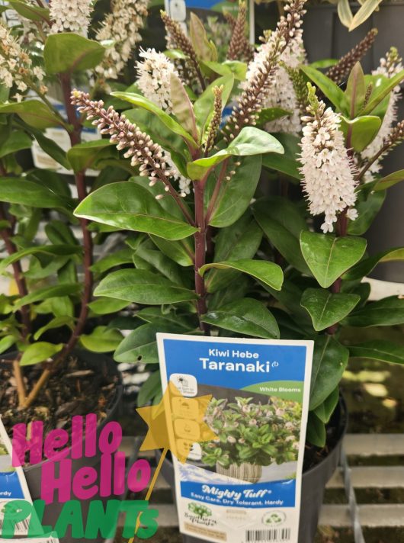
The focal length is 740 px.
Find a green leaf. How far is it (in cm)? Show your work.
Location: (133, 210)
Endpoints: (85, 198), (195, 230)
Size in the image = sqrt((195 - 85)**2 + (230 - 198)**2) = 115 px
Physical size ~ 6.6 cm
Distance = focal length * physical size / size in the image = 740 * 6.6 / 115 = 42.5 cm
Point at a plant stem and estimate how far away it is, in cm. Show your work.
Location: (87, 248)
Endpoints: (25, 408), (68, 74)
Size in the image = sqrt((68 - 25)**2 + (408 - 74)**2) = 337 px
Physical size ~ 24.9 cm
Distance = focal length * physical size / size in the image = 740 * 24.9 / 337 = 54.7 cm
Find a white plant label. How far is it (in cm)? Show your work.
Location: (244, 434)
Endpoints: (232, 338), (245, 542)
Size in the image = sqrt((245 - 232)**2 + (542 - 338)**2) = 204 px
Physical size ~ 12.8 cm
Distance = focal length * physical size / size in the image = 740 * 12.8 / 204 = 46.4 cm
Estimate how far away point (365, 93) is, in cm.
43.4
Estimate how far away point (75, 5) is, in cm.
45.4
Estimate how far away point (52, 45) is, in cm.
45.3
